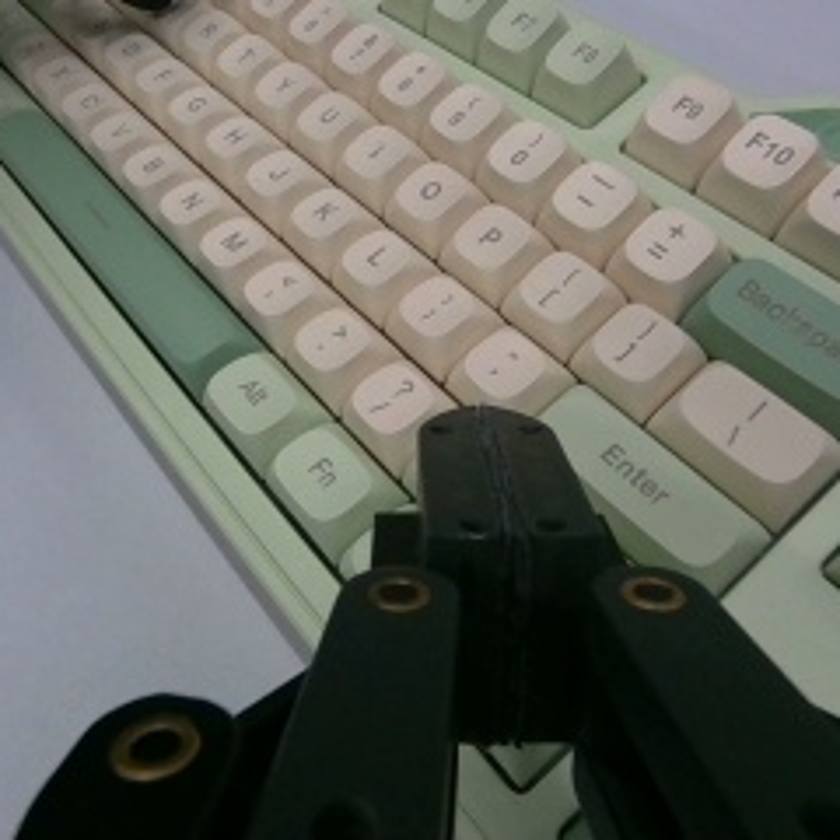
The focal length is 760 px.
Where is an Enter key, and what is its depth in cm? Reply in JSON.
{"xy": [642, 477], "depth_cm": 12.3}
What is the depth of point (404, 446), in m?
0.14
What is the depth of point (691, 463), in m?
0.13
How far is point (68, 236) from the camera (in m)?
0.18
